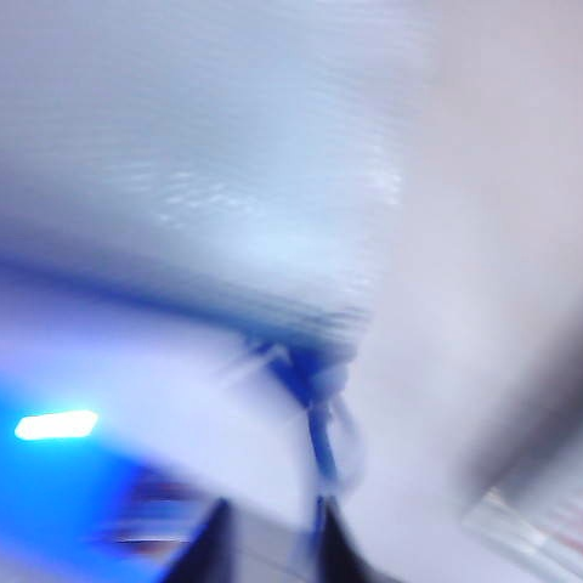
Please estimate how far the thin royal-blue zipper strip at 118,293 lies ahead of the gripper tips along its pointing axis. Answer in centimeters. Number only.
9.6
Which way should I jog the tool to line it up with the thin royal-blue zipper strip at 118,293, left or right?
left
